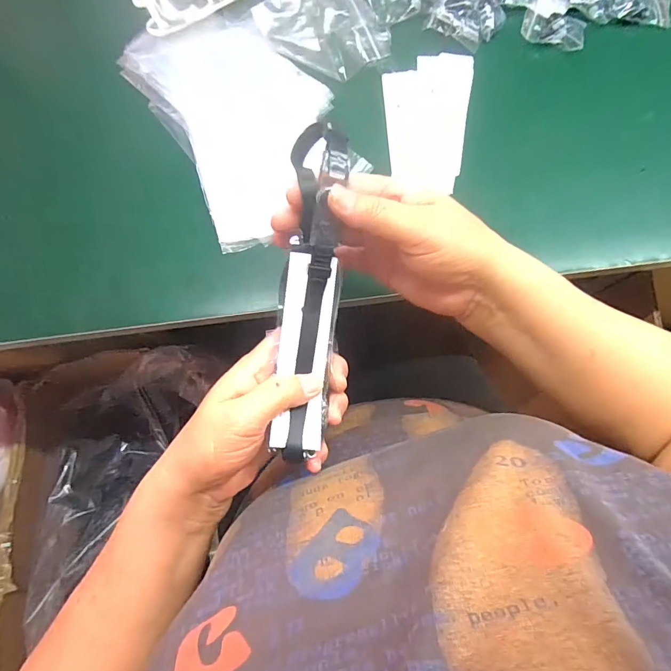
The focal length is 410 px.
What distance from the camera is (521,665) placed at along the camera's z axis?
0.453 ft

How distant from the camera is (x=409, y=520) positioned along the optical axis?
0.731 ft

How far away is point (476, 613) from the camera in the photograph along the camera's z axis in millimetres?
162

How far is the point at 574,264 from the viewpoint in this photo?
37.2cm

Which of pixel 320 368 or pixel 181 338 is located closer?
pixel 320 368

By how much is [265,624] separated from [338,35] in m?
0.48

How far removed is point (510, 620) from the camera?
156 mm

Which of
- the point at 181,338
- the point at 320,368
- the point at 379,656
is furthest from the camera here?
the point at 181,338

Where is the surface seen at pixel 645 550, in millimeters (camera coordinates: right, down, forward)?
(121, 84, 160)

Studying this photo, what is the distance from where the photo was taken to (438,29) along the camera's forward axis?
42.0 centimetres

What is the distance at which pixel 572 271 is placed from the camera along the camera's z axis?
0.37 metres

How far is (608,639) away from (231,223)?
14.78 inches

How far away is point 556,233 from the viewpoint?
384mm

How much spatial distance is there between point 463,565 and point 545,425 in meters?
0.12

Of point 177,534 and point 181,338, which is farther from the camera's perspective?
point 181,338

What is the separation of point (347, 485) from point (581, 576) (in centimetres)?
13.3

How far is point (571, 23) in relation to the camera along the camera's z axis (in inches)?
16.37

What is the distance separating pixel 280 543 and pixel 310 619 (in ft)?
0.17

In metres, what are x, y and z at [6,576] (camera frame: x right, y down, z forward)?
(-0.527, 0.386, 0.656)

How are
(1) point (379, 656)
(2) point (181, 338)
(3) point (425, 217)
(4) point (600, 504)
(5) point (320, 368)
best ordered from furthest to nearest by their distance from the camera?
(2) point (181, 338), (5) point (320, 368), (3) point (425, 217), (4) point (600, 504), (1) point (379, 656)

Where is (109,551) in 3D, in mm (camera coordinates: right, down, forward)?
(-156, 149, 283)

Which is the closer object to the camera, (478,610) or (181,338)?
(478,610)

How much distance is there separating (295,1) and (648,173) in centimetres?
37.7
